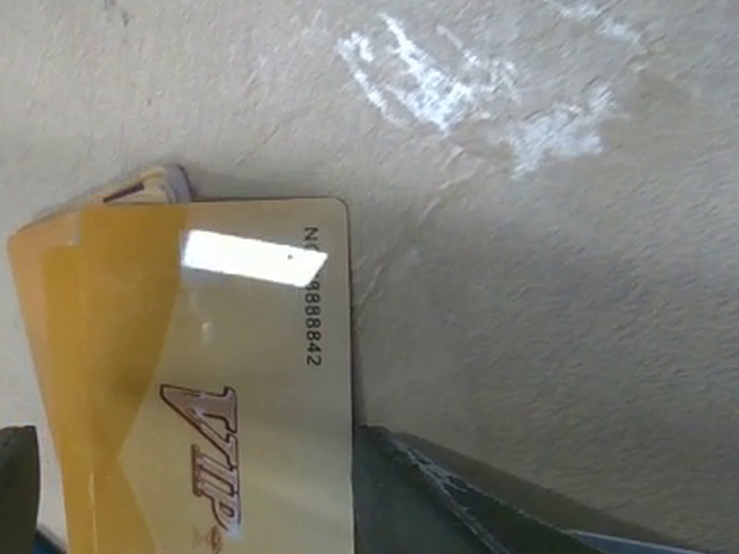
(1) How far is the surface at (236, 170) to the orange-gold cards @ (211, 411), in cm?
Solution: 5 cm
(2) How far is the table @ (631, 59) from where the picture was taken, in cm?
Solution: 12 cm
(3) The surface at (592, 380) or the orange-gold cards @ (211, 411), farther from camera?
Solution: the orange-gold cards @ (211, 411)
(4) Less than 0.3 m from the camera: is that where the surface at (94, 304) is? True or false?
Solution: true
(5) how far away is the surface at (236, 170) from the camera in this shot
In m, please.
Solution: 0.16 m
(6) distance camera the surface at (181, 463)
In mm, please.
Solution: 164 mm
